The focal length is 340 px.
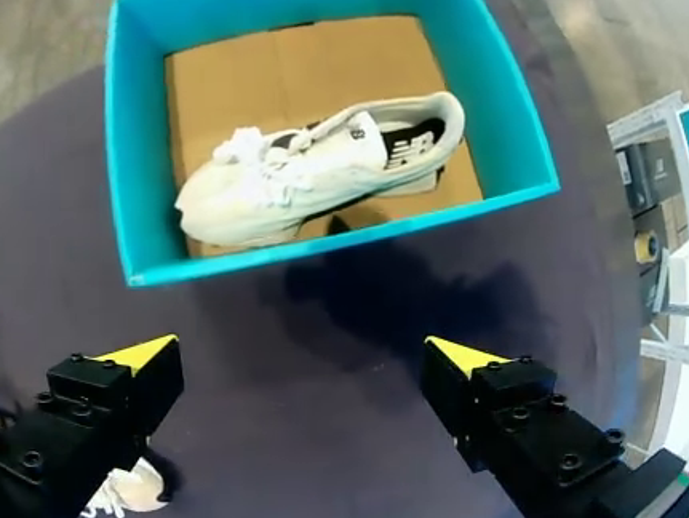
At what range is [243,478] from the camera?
0.37m

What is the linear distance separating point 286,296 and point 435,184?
20.9 centimetres

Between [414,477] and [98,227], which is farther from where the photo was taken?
[414,477]

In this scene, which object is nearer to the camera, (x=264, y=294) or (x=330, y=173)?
(x=330, y=173)

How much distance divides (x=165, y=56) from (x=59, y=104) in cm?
19.2

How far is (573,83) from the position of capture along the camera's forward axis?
0.41 meters

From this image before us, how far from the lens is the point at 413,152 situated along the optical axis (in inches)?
12.93

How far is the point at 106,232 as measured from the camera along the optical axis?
341 mm

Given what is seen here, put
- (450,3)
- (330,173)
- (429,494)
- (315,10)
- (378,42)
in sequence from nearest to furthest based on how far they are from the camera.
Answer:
(330,173) < (450,3) < (315,10) < (378,42) < (429,494)

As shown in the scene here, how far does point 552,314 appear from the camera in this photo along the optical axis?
405 mm

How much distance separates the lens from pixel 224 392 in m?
0.36

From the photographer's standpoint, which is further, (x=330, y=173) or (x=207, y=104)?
(x=207, y=104)

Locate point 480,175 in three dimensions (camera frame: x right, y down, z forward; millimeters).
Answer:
(166, -96, 375)

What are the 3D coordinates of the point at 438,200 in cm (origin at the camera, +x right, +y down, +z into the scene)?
(11.1, -6.6, 37.9)

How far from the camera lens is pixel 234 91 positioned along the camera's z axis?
13.78 inches

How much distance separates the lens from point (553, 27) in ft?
1.34

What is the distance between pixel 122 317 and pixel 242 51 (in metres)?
0.37

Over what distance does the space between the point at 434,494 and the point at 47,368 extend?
1.945ft

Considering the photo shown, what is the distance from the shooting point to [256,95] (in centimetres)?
35.3

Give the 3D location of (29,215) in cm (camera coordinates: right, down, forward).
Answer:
(-45.0, -4.8, 32.4)

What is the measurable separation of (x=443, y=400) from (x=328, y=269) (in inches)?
11.04

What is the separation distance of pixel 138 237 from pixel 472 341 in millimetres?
381

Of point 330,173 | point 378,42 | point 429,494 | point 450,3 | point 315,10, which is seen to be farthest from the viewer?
point 429,494
